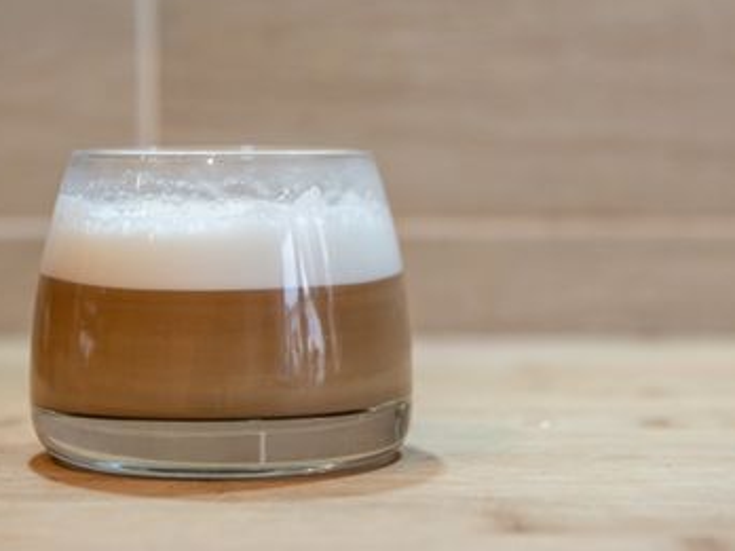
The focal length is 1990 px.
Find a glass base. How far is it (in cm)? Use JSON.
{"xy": [227, 442], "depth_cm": 46.8}
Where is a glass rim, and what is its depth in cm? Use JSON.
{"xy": [218, 153], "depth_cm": 47.4}
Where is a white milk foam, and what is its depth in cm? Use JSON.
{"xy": [218, 243], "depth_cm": 46.7}
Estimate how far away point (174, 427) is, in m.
0.466
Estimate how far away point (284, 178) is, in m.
0.474
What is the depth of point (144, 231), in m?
0.471
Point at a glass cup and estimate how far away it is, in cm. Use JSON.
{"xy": [220, 313], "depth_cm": 46.5}
